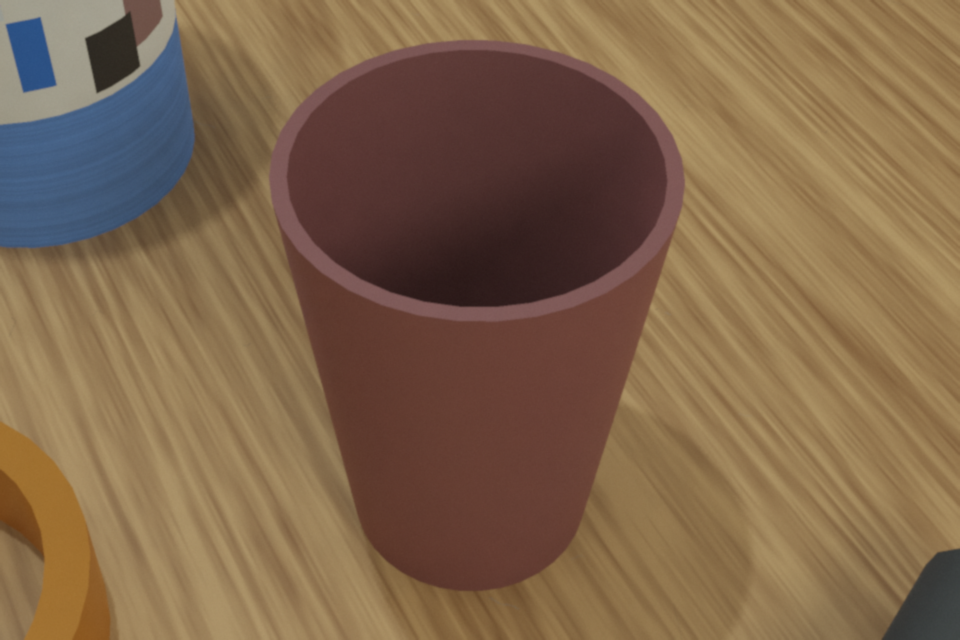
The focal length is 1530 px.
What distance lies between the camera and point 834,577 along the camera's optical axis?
0.319 metres

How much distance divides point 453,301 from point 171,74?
0.346 ft

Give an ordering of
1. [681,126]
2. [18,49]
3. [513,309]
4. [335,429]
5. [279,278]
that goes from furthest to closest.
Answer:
[681,126] > [279,278] > [18,49] > [335,429] > [513,309]

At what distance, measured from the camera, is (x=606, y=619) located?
0.311m

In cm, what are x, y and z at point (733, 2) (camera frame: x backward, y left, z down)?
(-45.3, -7.5, -9.4)

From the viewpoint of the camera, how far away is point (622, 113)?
0.908 feet

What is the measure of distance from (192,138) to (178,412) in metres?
0.091

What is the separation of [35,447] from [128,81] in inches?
3.82

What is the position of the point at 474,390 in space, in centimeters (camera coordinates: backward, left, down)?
(-25.4, 0.1, 1.2)

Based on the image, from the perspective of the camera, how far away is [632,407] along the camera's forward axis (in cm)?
34.9

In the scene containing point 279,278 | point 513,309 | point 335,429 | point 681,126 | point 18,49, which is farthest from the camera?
point 681,126

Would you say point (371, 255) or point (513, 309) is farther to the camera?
point (371, 255)

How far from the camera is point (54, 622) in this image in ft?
0.923

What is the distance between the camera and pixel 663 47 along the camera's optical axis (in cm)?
43.8

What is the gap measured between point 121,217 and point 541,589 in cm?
14.7

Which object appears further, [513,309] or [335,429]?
[335,429]

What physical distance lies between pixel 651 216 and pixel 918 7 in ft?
0.722

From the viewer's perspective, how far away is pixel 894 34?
444 millimetres

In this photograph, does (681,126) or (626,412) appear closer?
(626,412)

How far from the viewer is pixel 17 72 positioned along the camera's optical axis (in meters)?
0.340

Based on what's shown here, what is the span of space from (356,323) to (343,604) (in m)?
0.086

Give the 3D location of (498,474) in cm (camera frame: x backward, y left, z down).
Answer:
(-27.7, -0.3, 2.8)

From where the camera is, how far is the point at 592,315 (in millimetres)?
246
